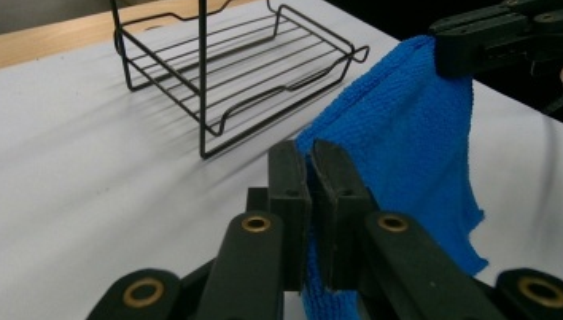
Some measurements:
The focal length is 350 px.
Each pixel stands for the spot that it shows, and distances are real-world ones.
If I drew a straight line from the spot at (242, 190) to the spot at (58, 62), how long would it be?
22.4 cm
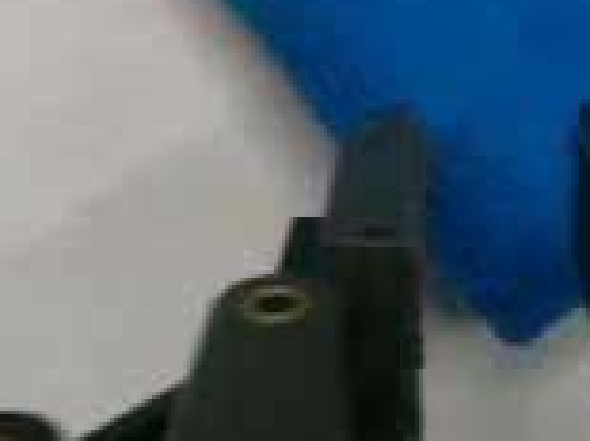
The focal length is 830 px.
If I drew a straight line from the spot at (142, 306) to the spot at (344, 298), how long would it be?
6.3 cm
